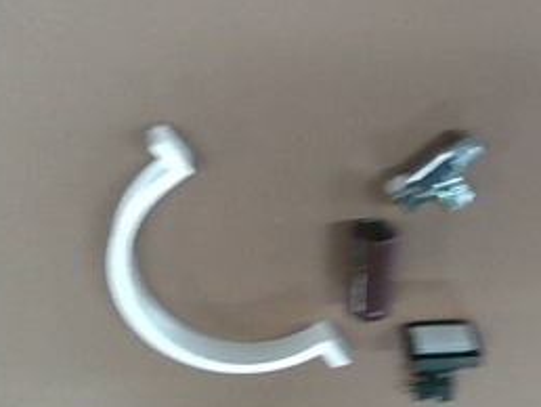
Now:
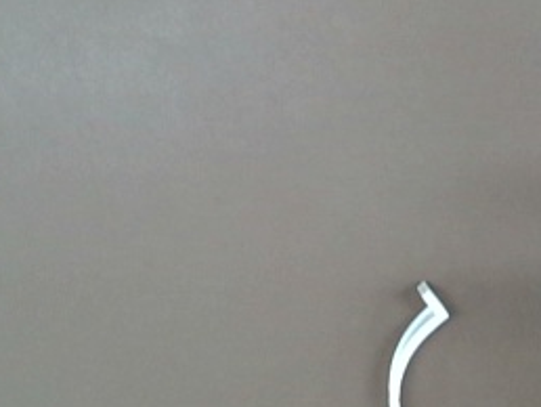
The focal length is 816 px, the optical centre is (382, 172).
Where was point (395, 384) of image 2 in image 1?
[123, 239]
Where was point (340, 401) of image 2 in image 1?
[53, 256]
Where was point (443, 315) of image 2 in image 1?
[190, 165]
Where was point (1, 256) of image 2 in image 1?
out of view
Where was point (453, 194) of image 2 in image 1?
[205, 14]
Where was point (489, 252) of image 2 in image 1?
[249, 92]
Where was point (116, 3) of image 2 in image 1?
out of view
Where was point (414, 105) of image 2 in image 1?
out of view
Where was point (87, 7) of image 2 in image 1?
out of view
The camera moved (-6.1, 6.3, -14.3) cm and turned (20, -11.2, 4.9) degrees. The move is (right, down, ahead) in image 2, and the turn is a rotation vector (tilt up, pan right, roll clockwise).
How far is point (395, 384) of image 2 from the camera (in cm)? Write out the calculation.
Same point in image 1: (123, 239)
Lens distortion: small
With the camera's turn undone = (123, 239) rotated by (-20, 11.2, -4.9) degrees = (295, 555)
Disparity in y = 555 - 384 = 171 px
Pixels from centre = 555 - 172 = 383 px
Depth = (focal length * move down - pixels from centre * move ahead) / disparity = (816 * 6.3 - 383 * (-14.3)) / 171 = (5140.8 - (-5476.9)) / 171 = 10617.7 / 171 = 62.1 cm
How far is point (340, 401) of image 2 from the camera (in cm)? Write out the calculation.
Same point in image 1: (53, 256)
Lens distortion: small
With the camera's turn undone = (53, 256) rotated by (-20, 11.2, -4.9) degrees = (225, 577)
Disparity in y = 577 - 401 = 176 px
Pixels from centre = 577 - 172 = 405 px
Depth = (focal length * move down - pixels from centre * move ahead) / disparity = (816 * 6.3 - 405 * (-14.3)) / 176 = (5140.8 - (-5791.5)) / 176 = 10932.3 / 176 = 62.1 cm
